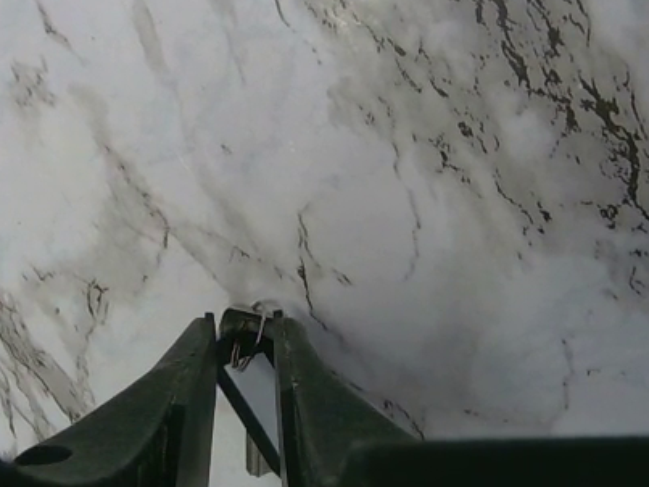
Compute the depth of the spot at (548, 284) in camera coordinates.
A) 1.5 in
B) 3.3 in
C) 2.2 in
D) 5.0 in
D
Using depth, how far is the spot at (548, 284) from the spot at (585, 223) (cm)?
1.4 cm
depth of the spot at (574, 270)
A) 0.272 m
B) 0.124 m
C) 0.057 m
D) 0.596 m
B
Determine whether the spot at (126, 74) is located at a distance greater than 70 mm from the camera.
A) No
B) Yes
B
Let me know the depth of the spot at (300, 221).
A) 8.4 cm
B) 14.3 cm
B
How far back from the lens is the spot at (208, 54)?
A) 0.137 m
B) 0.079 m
A
